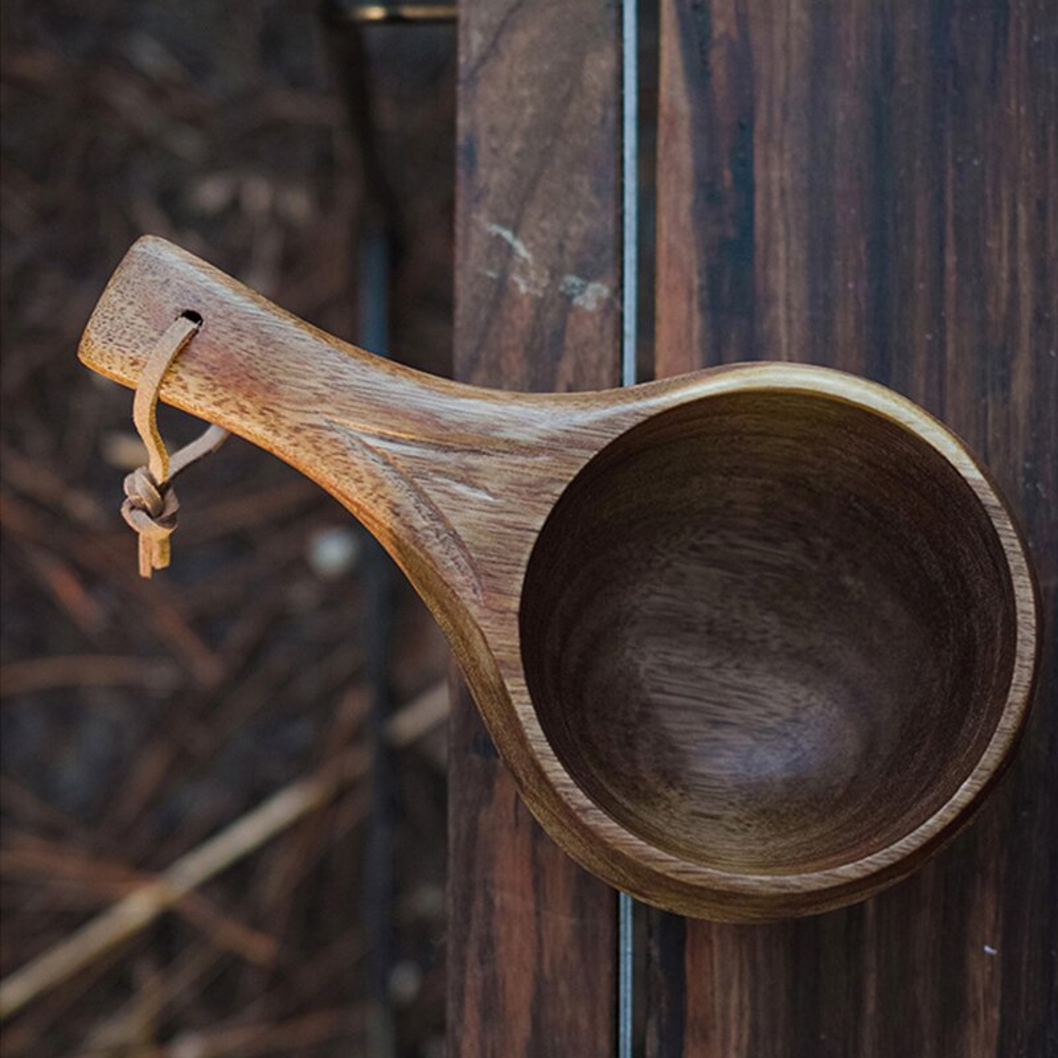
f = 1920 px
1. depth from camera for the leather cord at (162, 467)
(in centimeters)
Around 32.7 centimeters
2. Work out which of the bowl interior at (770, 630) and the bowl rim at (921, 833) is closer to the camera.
The bowl rim
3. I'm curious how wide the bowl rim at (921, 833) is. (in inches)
Around 3.4 inches
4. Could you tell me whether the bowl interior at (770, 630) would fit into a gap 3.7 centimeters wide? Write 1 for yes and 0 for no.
0
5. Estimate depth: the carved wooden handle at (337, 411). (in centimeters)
Around 31.6 centimeters
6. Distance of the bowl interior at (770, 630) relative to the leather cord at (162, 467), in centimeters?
Around 11.4 centimeters
